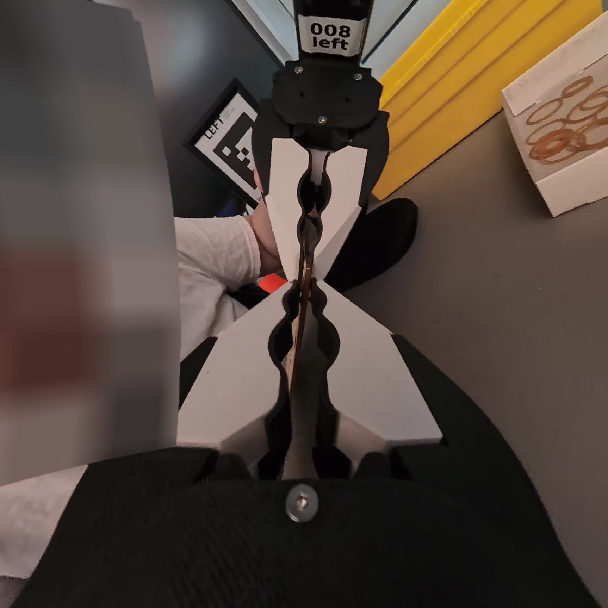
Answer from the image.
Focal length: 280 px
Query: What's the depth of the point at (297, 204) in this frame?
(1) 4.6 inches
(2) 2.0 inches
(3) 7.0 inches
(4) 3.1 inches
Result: 3
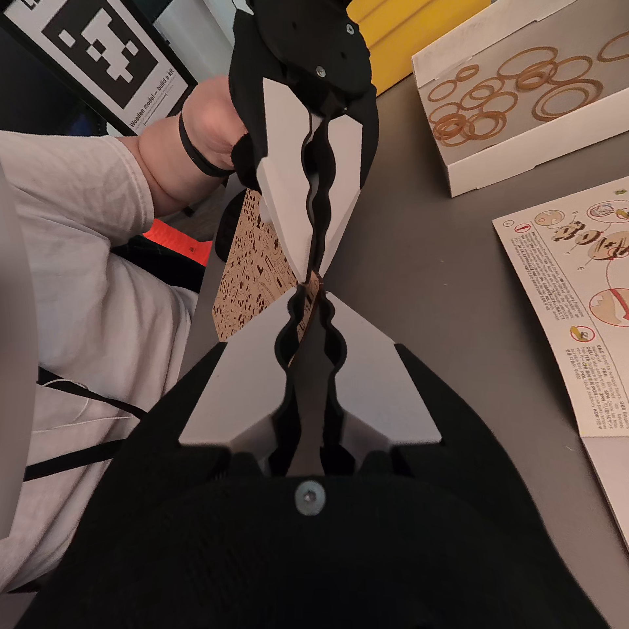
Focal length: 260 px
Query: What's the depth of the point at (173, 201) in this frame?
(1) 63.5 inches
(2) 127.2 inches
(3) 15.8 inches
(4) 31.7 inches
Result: 3
